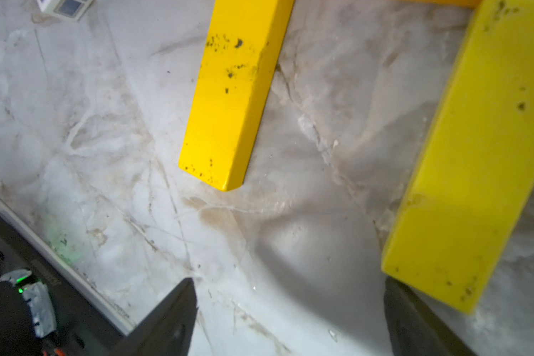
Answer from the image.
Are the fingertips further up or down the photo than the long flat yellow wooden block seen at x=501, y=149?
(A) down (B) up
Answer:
A
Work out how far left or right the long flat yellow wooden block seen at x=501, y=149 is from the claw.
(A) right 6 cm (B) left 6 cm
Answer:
A
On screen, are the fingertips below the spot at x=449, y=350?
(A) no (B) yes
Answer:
A
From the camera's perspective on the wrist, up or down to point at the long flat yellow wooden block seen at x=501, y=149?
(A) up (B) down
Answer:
A
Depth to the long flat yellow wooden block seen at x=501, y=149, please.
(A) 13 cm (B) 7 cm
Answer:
B
